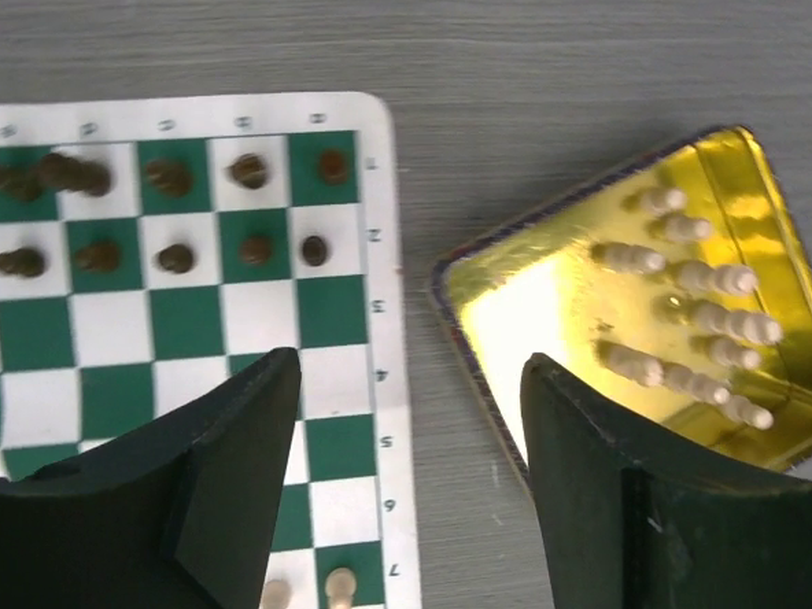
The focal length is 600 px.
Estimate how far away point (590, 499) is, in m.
0.087
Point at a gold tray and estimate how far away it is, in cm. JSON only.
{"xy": [531, 298], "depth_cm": 32.3}
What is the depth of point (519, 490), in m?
0.334
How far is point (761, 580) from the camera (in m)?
0.050
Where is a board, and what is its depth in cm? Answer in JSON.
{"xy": [6, 368], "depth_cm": 29.3}
